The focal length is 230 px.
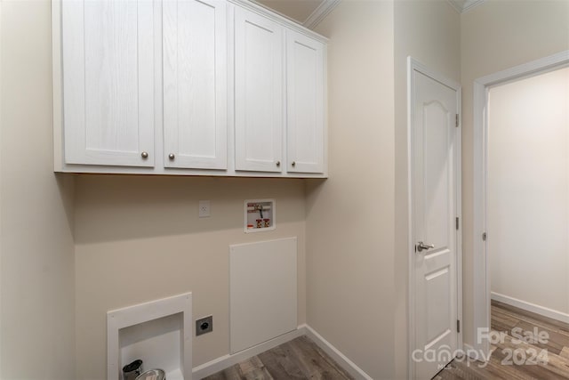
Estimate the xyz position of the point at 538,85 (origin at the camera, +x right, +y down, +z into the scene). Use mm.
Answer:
(2610, -1070, 2404)

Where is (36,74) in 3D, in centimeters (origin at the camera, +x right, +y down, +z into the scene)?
(-94, -44, 88)

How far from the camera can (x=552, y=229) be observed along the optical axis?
2.34m

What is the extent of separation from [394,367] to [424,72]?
1.83 m

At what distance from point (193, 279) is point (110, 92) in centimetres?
119

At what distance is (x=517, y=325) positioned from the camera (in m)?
2.25

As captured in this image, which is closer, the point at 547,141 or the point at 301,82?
the point at 301,82

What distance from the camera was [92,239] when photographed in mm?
1301

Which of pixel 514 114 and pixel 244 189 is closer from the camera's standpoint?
pixel 244 189

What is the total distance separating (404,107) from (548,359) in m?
2.23

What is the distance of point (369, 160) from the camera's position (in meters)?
1.50

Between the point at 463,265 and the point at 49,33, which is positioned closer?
the point at 49,33

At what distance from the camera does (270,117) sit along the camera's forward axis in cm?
154

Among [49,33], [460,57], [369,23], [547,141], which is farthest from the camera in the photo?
[547,141]

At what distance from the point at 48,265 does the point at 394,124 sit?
5.83ft

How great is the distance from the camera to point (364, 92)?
5.01ft

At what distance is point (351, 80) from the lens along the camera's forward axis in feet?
5.28

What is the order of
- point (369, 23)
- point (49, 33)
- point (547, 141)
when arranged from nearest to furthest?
point (49, 33), point (369, 23), point (547, 141)

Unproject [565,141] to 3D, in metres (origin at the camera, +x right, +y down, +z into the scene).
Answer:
(2.71, -0.47, 2.25)

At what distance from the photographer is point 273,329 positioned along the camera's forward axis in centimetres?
190

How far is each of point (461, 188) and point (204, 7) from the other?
2.13 metres

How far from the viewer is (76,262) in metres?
1.26

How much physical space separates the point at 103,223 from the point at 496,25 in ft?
9.38
